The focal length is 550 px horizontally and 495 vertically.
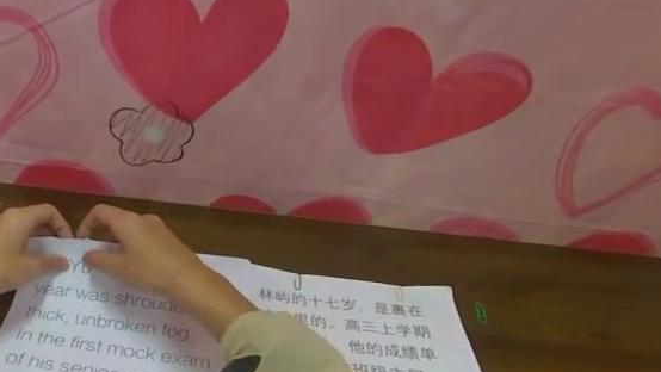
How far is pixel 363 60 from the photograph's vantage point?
21.35 inches

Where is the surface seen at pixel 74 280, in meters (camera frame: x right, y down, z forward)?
(-0.227, 0.093, 0.461)

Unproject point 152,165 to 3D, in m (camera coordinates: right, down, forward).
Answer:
(-0.186, -0.027, 0.579)

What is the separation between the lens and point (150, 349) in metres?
0.44

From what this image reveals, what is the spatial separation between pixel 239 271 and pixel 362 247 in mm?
154

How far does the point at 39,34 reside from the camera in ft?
1.52

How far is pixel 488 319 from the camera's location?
1.916 feet

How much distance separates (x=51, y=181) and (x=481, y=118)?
442 millimetres

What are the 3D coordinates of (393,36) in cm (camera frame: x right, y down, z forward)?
(4.8, -13.9, 52.9)

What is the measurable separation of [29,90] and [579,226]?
2.006 feet

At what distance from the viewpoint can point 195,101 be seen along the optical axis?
53.8cm

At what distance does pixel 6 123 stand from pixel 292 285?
34.7 cm

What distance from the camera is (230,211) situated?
64.1cm

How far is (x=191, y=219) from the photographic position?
632 millimetres

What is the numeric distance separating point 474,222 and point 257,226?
238 millimetres

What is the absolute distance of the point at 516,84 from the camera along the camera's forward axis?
0.56 m

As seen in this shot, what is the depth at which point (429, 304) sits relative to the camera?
1.915 feet

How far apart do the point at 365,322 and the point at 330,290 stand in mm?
48
